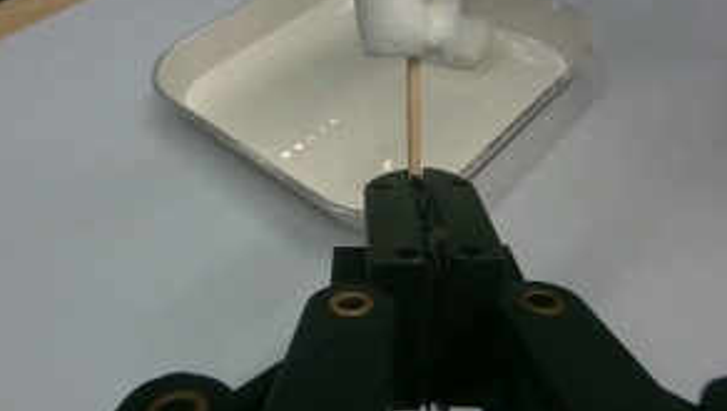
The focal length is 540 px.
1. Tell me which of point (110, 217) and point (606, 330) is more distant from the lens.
Point (110, 217) is further.
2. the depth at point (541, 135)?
Approximately 214 millimetres.
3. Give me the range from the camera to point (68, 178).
The camera is 219 millimetres from point (68, 178).
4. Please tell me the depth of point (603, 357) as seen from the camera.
Maybe 63 millimetres.
